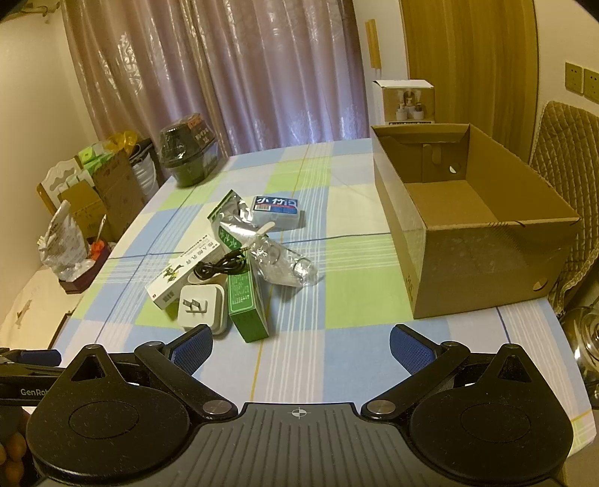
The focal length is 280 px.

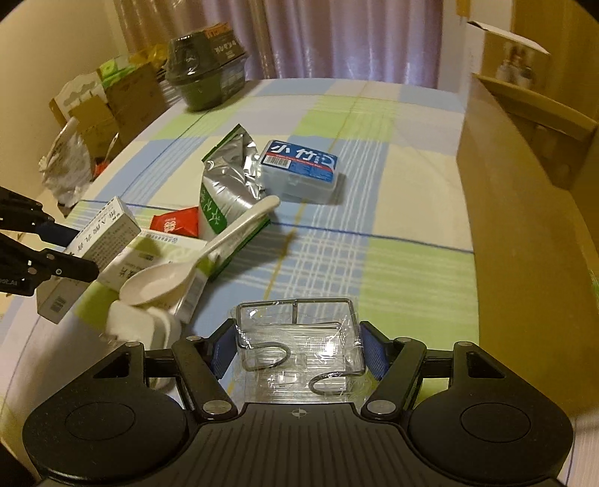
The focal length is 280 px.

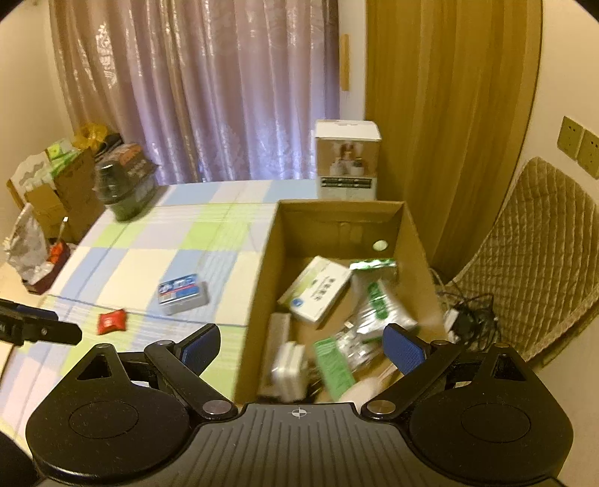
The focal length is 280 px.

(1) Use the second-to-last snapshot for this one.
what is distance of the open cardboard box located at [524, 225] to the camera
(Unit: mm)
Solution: about 128 mm
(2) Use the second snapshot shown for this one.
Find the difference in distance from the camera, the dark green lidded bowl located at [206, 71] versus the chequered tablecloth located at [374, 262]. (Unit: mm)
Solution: about 180 mm
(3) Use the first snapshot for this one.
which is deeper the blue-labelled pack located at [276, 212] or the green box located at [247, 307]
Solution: the blue-labelled pack
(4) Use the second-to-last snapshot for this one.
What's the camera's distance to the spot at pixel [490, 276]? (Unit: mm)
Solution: about 179 mm
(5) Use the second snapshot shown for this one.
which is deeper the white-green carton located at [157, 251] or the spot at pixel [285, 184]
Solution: the spot at pixel [285, 184]
